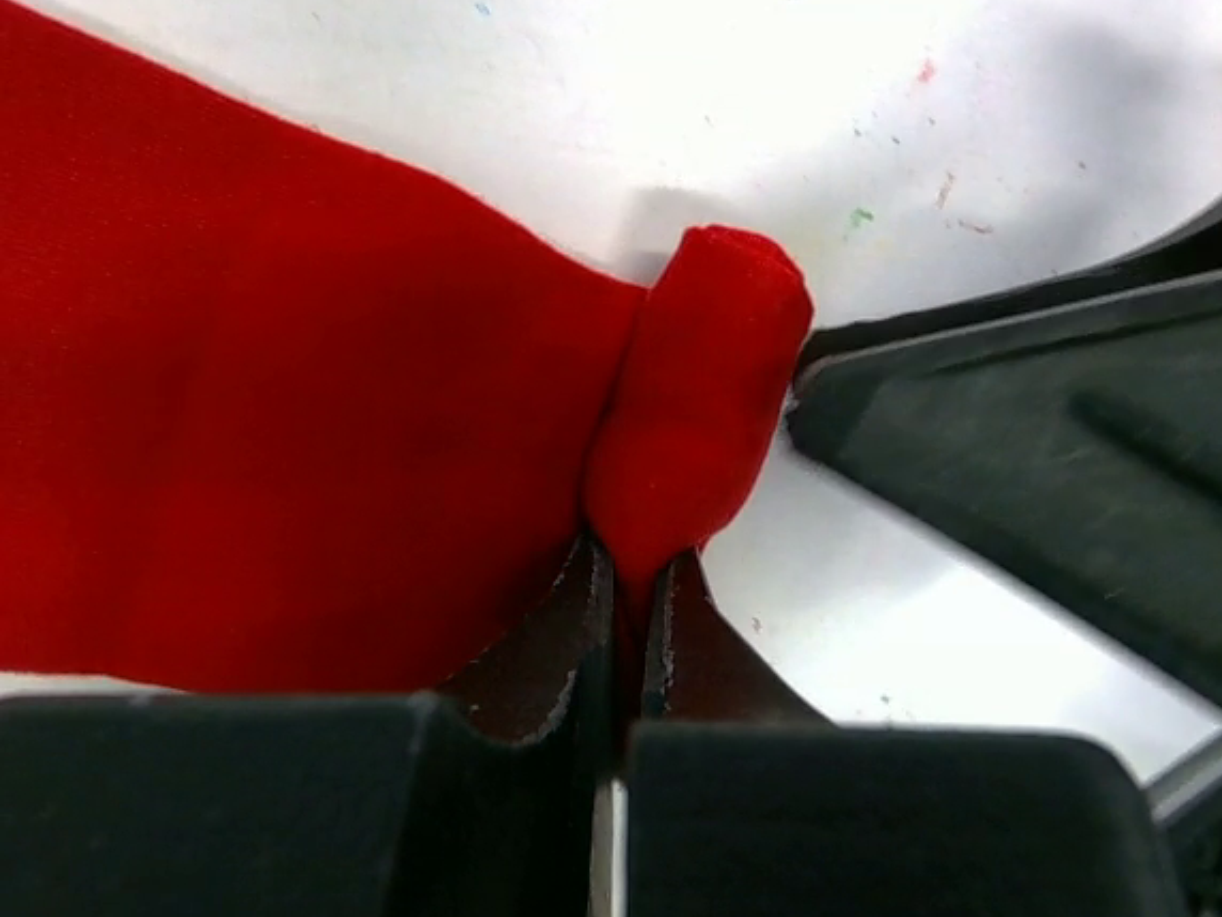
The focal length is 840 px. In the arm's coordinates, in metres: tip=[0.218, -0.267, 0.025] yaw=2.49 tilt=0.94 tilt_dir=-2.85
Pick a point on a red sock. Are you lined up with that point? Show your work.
Red sock: at (257, 407)
Going straight down, the gripper lands at: (619, 542)
Error right in the image: about -0.060 m
Error up in the image: about 0.030 m
Image right, in the arm's axes = (cos(yaw), sin(yaw)) = (cos(2.49), sin(2.49)) = (-0.795, 0.606)
Image up, in the arm's axes = (-sin(yaw), cos(yaw)) = (-0.606, -0.795)
Move = error right * image right + error up * image up = -0.060 * (-0.795, 0.606) + 0.030 * (-0.606, -0.795) = (0.030, -0.060) m
Goal = tip + move = (0.218, -0.267) + (0.030, -0.060) = (0.248, -0.327) m
Length of the move = sqrt(0.030^2 + (-0.060)^2) = 0.067 m
Lined up (within 0.02 m)? 0.067 >= 0.02, so no
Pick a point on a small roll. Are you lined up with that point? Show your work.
Small roll: at (701, 396)
Going straight down, the gripper lands at: (619, 542)
Error right in the image: about 0.000 m
Error up in the image: about 0.030 m
Image right, in the arm's axes = (cos(yaw), sin(yaw)) = (cos(2.49), sin(2.49)) = (-0.795, 0.606)
Image up, in the arm's axes = (-sin(yaw), cos(yaw)) = (-0.606, -0.795)
Move = error right * image right + error up * image up = 0.000 * (-0.795, 0.606) + 0.030 * (-0.606, -0.795) = (-0.018, -0.024) m
Goal = tip + move = (0.218, -0.267) + (-0.018, -0.024) = (0.200, -0.291) m
Length of the move = sqrt((-0.018)^2 + (-0.024)^2) = 0.030 m
Lined up (within 0.02 m)? 0.030 >= 0.02, so no
